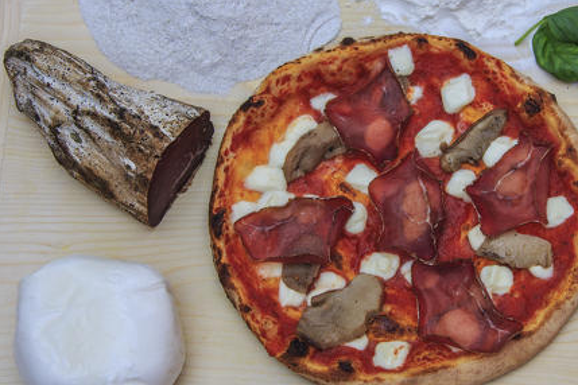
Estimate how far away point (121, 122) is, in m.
0.79
